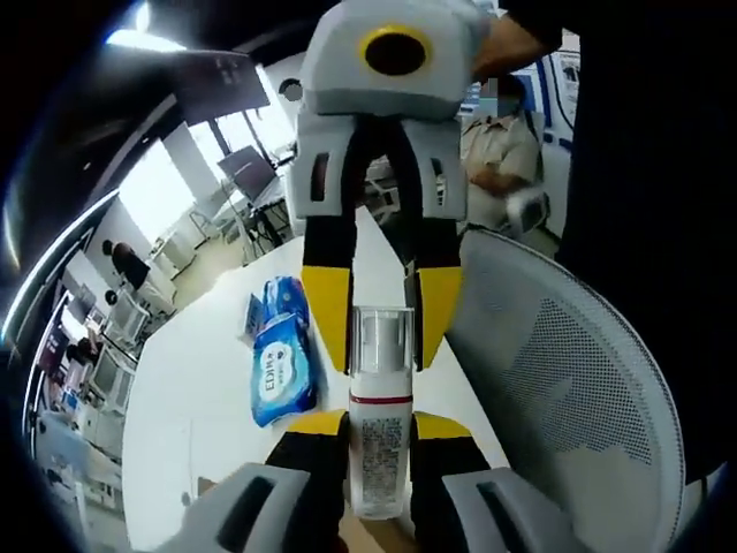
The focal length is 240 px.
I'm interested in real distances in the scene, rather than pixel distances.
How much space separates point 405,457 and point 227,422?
438mm

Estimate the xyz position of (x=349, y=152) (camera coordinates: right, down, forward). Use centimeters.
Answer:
(-1.4, -6.8, 9.7)

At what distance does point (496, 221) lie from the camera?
2.687 feet

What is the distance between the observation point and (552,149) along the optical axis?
893 millimetres

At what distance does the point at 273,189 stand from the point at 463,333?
2.999ft

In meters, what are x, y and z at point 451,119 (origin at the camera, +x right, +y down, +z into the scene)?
(0.038, -0.094, 0.097)

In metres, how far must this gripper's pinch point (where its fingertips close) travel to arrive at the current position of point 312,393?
0.25

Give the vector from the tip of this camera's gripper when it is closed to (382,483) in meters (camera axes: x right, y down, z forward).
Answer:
(0.004, 0.034, -0.036)

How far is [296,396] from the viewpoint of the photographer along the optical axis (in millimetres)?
311

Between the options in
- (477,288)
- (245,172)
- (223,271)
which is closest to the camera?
(477,288)

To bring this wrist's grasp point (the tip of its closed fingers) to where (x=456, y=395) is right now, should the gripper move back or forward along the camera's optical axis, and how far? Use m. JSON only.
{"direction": "forward", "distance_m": 0.162}

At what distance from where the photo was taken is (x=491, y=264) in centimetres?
25.7

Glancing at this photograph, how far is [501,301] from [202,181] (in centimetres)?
464.8

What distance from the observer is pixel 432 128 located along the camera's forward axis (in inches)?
3.89

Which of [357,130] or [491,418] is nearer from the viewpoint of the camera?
[357,130]

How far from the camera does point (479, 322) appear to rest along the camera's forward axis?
0.971 ft

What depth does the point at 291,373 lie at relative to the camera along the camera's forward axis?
1.116 feet

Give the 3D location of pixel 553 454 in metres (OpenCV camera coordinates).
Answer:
(0.201, 0.179, 0.183)

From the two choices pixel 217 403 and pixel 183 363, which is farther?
pixel 183 363

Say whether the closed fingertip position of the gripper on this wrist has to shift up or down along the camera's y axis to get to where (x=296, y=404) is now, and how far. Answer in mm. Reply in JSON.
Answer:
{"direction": "down", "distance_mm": 96}

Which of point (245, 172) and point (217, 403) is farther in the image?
point (245, 172)

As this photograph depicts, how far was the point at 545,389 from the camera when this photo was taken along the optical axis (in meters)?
0.21

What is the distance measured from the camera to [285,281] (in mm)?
483

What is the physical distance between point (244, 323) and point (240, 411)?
0.17 m

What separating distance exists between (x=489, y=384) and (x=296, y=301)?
1.236 feet

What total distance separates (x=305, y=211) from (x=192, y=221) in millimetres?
4777

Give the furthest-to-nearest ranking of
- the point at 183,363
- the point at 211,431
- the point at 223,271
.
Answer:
the point at 223,271
the point at 183,363
the point at 211,431
